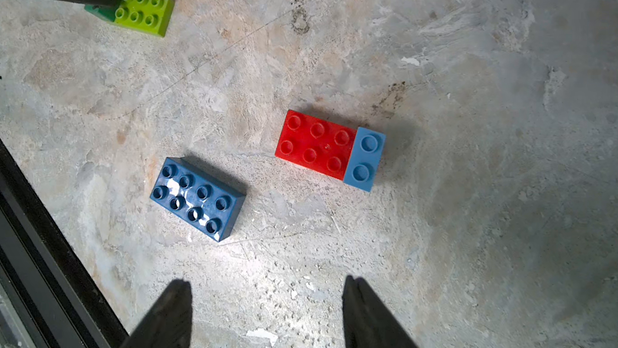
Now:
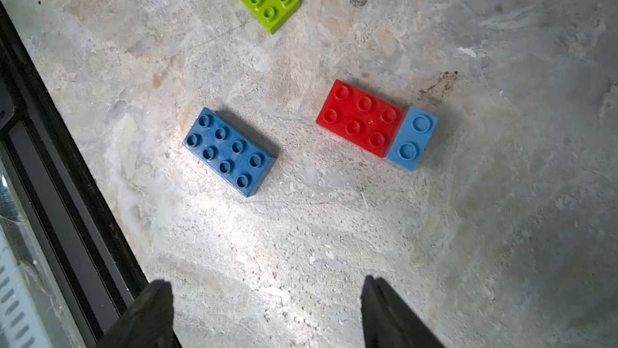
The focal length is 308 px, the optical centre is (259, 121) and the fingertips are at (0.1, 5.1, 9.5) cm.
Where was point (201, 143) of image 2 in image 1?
[167, 194]
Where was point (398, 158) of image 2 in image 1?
[353, 181]
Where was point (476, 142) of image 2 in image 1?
[434, 148]
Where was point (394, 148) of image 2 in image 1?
[348, 171]
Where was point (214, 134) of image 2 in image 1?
[179, 183]
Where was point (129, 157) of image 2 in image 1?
[102, 218]
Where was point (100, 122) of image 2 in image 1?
[71, 187]
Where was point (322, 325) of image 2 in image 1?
out of view
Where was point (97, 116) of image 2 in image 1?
[67, 181]
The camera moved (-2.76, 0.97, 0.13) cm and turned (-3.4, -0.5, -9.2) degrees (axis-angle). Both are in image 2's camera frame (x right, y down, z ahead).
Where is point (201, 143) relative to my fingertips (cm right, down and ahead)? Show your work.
In image 1: (167, 194)
Lens distortion: small
With the camera's turn undone = (167, 194) rotated by (3.4, 0.5, 9.2) degrees = (162, 160)
Shift in x = 162 - 201 = -39 px
Pixels from centre = 162 - 259 = -97 px
Depth = (focal length * move right - pixels from centre * move ahead) / shift = (308 * (-2.76) - (-97) * 0.13) / (-39) = (-850.08 - (-12.61)) / (-39) = -837.47 / (-39) = 21.5 cm
Right of the camera = (x - centre x) * depth / focal length = (201 - 259) * 21.5 / 308 = -4.0 cm
Down from the camera = (y - centre y) * depth / focal length = (143 - 121) * 21.5 / 308 = 1.5 cm
From the fingertips = (right, down, depth) - fingertips = (-4.0, 1.5, 21.5) - (0.1, 5.1, 9.5) = (-4.1, -3.6, 12.0) cm
Between the fingers? no
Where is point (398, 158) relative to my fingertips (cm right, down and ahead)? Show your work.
In image 1: (353, 181)
Lens distortion: small
With the camera's turn undone = (353, 181) rotated by (3.4, 0.5, 9.2) degrees = (346, 177)
Shift in x = 346 - 398 = -52 px
Pixels from centre = 346 - 259 = 87 px
Depth = (focal length * move right - pixels from centre * move ahead) / shift = (308 * (-2.76) - 87 * 0.13) / (-52) = (-850.08 - 11.31) / (-52) = -861.39 / (-52) = 16.6 cm
Right of the camera = (x - centre x) * depth / focal length = (398 - 259) * 16.6 / 308 = 7.5 cm
Down from the camera = (y - centre y) * depth / focal length = (158 - 121) * 16.6 / 308 = 2.0 cm
From the fingertips = (right, down, depth) - fingertips = (7.5, 2.0, 16.6) - (0.1, 5.1, 9.5) = (7.4, -3.1, 7.1) cm
Between the fingers? no
